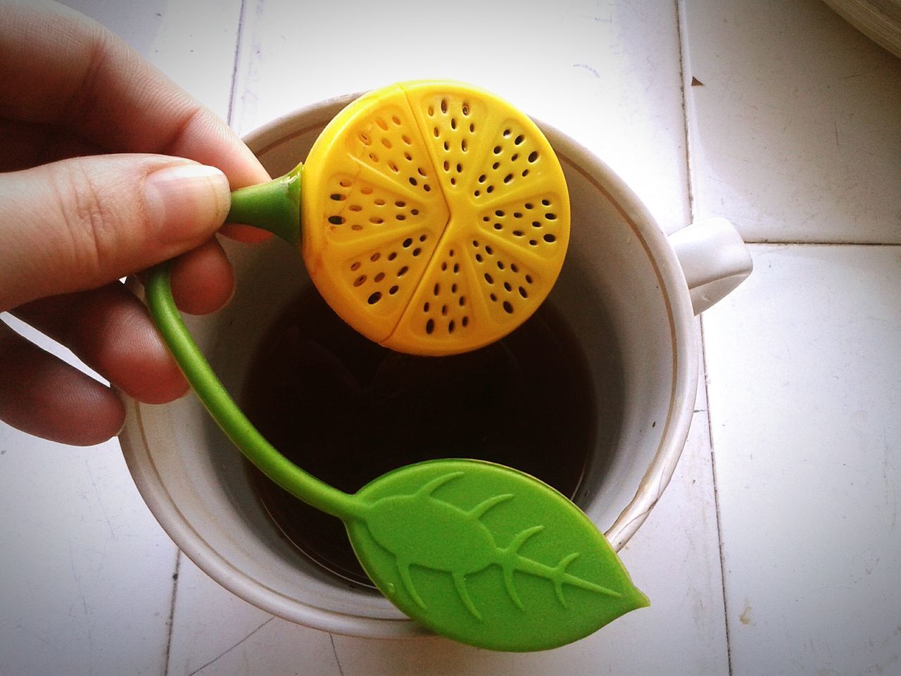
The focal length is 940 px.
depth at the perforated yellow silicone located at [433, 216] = 16.0 centimeters.
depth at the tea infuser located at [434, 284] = 16.5 centimeters.
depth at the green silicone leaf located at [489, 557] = 14.9 centimeters.
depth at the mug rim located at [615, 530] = 15.1 centimeters.
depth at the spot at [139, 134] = 19.7 centimeters.
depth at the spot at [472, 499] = 15.2 centimeters.
